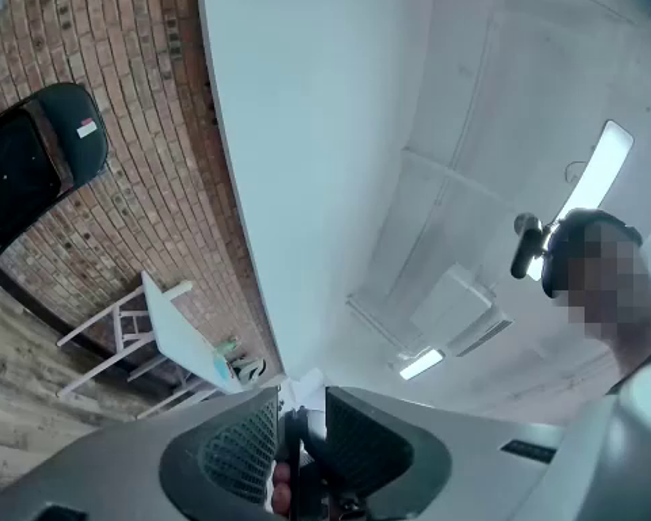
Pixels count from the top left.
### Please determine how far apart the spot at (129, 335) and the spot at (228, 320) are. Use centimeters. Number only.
106.7

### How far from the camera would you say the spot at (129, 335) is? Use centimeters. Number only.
68.3

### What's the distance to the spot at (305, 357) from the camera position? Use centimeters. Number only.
377.3

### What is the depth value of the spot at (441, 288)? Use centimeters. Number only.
188.8

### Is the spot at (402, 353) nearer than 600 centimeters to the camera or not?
yes

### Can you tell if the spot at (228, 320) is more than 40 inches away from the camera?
yes

